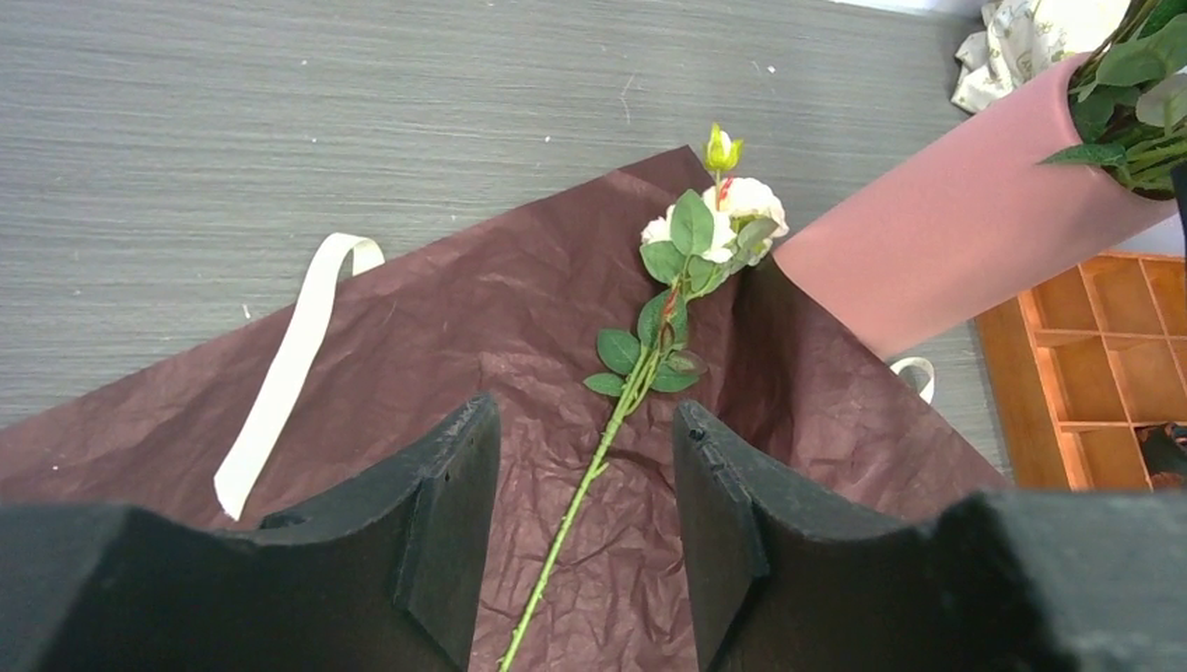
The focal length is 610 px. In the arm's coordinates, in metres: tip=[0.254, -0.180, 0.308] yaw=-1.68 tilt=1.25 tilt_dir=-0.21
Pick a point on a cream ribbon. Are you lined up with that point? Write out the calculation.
Cream ribbon: at (237, 475)
Going straight down, the gripper lands at: (467, 513)
Error right in the picture ≈ -0.144 m
Error up in the picture ≈ 0.019 m
Picture right, in the arm's axes = (cos(yaw), sin(yaw)) = (cos(-1.68), sin(-1.68)) = (-0.109, -0.994)
Picture up, in the arm's axes = (-sin(yaw), cos(yaw)) = (0.994, -0.109)
Move = error right · picture right + error up · picture up = -0.144 · (-0.109, -0.994) + 0.019 · (0.994, -0.109) = (0.035, 0.141) m
New position = tip + move = (0.254, -0.180) + (0.035, 0.141) = (0.289, -0.039) m
Distance to move = √(0.035² + 0.141²) = 0.145 m
Lined up (within 0.02 m)? 0.145 ≥ 0.02, so no
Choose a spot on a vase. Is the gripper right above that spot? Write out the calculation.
Vase: at (974, 223)
Going straight down, the gripper lands at: (467, 513)
Error right in the picture ≈ 0.228 m
Error up in the picture ≈ 0.131 m
Picture right, in the arm's axes = (cos(yaw), sin(yaw)) = (cos(-1.68), sin(-1.68)) = (-0.109, -0.994)
Picture up, in the arm's axes = (-sin(yaw), cos(yaw)) = (0.994, -0.109)
Move = error right · picture right + error up · picture up = 0.228 · (-0.109, -0.994) + 0.131 · (0.994, -0.109) = (0.105, -0.241) m
New position = tip + move = (0.254, -0.180) + (0.105, -0.241) = (0.359, -0.421) m
Distance to move = √(0.105² + (-0.241)²) = 0.263 m
Lined up (within 0.02 m)? 0.263 ≥ 0.02, so no
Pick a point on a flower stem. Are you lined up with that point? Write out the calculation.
Flower stem: at (640, 378)
Going straight down, the gripper lands at: (467, 513)
Error right in the picture ≈ 0.118 m
Error up in the picture ≈ 0.097 m
Picture right, in the arm's axes = (cos(yaw), sin(yaw)) = (cos(-1.68), sin(-1.68)) = (-0.109, -0.994)
Picture up, in the arm's axes = (-sin(yaw), cos(yaw)) = (0.994, -0.109)
Move = error right · picture right + error up · picture up = 0.118 · (-0.109, -0.994) + 0.097 · (0.994, -0.109) = (0.084, -0.128) m
New position = tip + move = (0.254, -0.180) + (0.084, -0.128) = (0.338, -0.308) m
Distance to move = √(0.084² + (-0.128)²) = 0.153 m
Lined up (within 0.02 m)? 0.153 ≥ 0.02, so no
